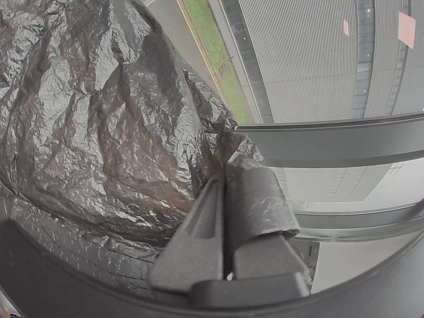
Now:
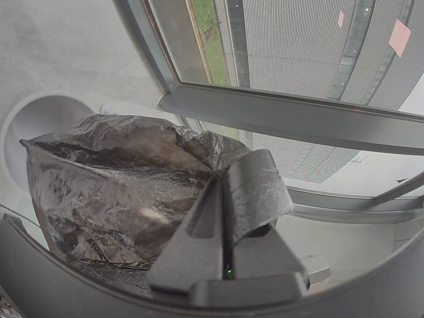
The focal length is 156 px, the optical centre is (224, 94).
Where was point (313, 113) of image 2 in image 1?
[341, 127]
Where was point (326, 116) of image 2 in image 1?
[355, 129]
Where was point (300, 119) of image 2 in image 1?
[329, 137]
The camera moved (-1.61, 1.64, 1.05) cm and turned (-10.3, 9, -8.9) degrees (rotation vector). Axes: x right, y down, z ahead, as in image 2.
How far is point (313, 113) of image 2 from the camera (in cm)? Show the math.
Match in image 1: (341, 127)
Lens distortion: too large to triangulate
Depth ~ 57.4 cm
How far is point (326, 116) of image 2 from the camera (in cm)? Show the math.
Match in image 1: (355, 129)
Lens distortion: too large to triangulate
Depth ~ 55.9 cm
